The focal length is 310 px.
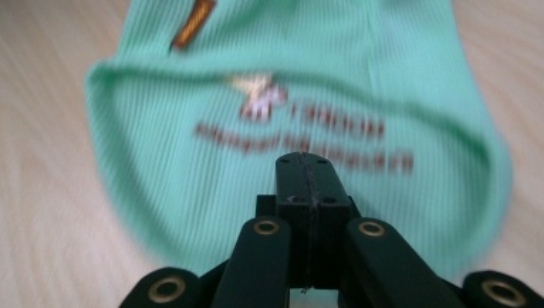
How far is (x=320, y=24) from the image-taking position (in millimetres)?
169

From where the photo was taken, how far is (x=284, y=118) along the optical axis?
14.6 cm

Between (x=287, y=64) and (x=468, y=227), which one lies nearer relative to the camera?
(x=468, y=227)

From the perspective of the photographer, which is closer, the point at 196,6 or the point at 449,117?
the point at 449,117

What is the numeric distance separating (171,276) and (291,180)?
1.52 inches

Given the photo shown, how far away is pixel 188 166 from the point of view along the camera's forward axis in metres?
0.14

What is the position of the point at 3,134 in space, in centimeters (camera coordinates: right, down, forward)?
(-13.7, -1.0, 15.4)

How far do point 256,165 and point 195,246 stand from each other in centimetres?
4.2

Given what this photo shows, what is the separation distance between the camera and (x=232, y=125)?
146 mm

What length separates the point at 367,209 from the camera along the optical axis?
12.5 centimetres

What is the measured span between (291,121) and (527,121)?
10.5 centimetres

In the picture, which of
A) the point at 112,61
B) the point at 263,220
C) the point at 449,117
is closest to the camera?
the point at 263,220

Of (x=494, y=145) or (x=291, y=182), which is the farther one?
(x=494, y=145)

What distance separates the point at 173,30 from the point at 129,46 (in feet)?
0.09

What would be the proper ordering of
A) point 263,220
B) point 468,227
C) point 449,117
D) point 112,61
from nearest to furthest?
point 263,220 → point 468,227 → point 449,117 → point 112,61

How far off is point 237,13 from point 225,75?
39 mm

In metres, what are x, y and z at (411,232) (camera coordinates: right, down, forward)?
(0.054, 0.031, 0.121)

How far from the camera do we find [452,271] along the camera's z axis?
11.4cm

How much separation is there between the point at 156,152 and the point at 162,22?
0.268 ft

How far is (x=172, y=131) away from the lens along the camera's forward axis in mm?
147

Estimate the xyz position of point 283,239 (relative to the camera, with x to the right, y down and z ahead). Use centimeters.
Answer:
(0.2, 1.8, 6.4)

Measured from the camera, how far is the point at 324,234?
2.84 inches

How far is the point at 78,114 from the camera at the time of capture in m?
0.16
